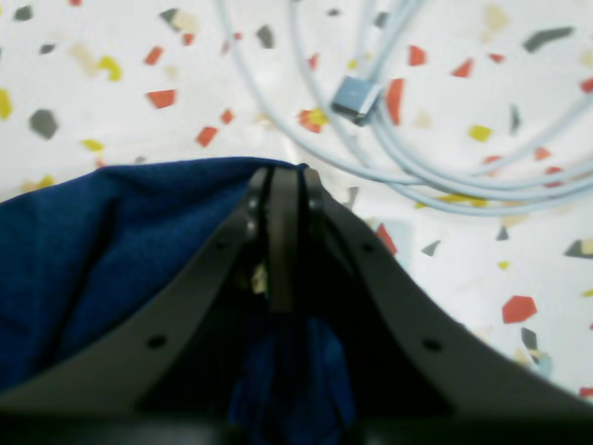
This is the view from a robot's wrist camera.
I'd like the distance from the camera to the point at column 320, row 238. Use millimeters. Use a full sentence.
The depth of the point at column 320, row 238 is 92 millimetres.
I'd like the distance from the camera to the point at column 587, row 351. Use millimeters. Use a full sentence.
The depth of the point at column 587, row 351 is 142 millimetres.
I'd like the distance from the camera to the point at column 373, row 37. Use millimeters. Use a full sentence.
The depth of the point at column 373, row 37 is 139 millimetres.
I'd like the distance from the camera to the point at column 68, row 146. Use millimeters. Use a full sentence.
The depth of the point at column 68, row 146 is 155 millimetres.
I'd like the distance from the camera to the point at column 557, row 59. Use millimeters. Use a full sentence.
The depth of the point at column 557, row 59 is 133 millimetres.
